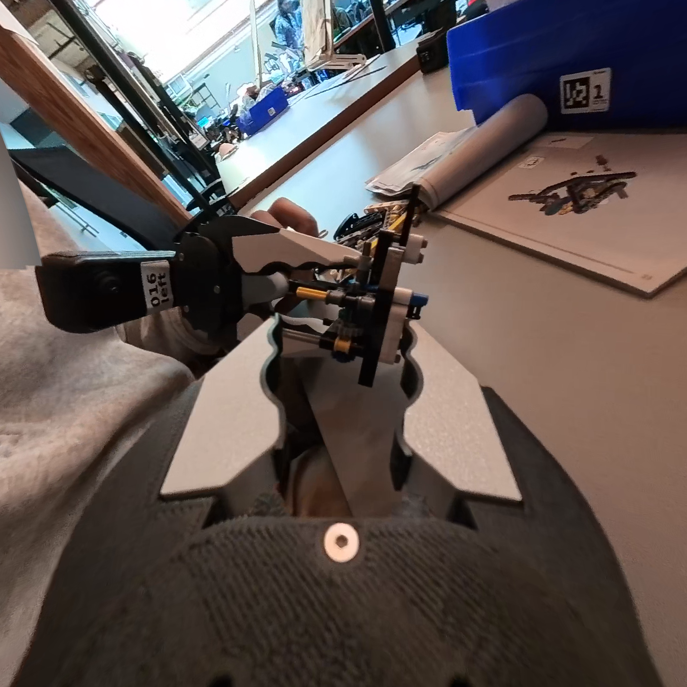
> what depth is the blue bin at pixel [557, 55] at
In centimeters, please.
Close to 23.4 centimeters.
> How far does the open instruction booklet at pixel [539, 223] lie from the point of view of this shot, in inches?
It's roughly 8.3 inches from the lens.
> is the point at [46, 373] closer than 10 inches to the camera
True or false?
True
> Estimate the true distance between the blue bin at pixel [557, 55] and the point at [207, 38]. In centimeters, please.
About 621.2 centimeters apart.
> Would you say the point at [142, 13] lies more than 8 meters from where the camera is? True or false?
False
